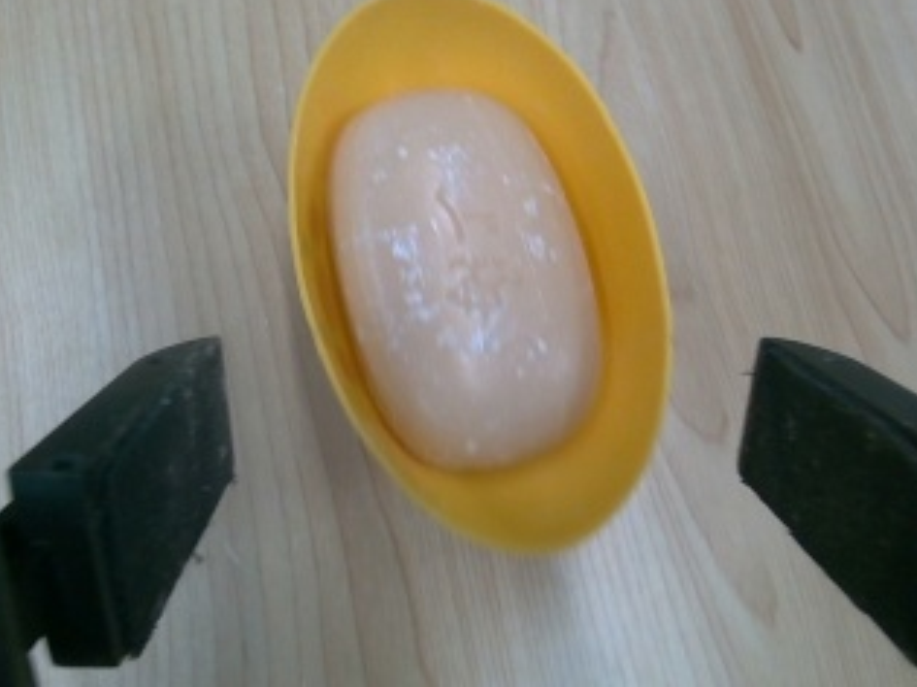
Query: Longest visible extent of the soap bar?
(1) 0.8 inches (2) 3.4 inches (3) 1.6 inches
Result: (2)
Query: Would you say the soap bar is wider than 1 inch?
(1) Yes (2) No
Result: (1)
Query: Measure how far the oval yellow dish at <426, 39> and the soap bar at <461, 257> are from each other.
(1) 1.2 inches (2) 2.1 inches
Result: (2)
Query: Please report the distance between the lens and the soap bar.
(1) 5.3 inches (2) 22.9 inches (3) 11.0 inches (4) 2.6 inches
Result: (1)
